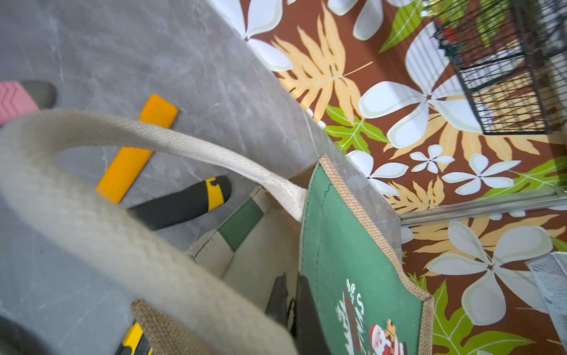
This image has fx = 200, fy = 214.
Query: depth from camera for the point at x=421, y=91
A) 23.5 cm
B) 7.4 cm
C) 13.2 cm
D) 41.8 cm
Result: D
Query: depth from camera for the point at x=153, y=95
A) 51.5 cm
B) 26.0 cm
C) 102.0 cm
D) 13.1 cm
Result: B
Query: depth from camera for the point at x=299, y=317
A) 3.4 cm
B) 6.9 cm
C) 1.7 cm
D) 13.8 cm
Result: B
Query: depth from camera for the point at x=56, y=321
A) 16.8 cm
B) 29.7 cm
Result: A
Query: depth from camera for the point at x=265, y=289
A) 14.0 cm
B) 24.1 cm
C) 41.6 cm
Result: A
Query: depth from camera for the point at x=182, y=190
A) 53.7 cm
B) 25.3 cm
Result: B
